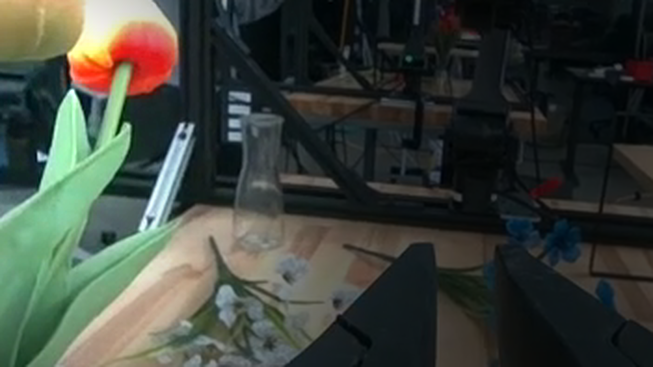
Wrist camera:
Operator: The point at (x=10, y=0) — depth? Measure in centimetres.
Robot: 10.8
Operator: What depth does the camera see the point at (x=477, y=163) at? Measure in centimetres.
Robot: 74.4
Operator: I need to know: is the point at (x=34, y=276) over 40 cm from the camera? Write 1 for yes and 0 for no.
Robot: 0
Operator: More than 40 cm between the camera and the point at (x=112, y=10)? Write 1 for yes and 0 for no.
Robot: 0
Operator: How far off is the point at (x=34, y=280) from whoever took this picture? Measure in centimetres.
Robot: 15.4
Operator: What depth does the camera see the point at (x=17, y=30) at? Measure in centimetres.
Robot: 11.2
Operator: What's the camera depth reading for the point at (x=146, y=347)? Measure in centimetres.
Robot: 49.4
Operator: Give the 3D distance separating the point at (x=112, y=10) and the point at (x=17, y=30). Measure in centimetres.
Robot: 9.2
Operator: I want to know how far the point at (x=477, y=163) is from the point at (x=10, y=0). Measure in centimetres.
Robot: 68.0
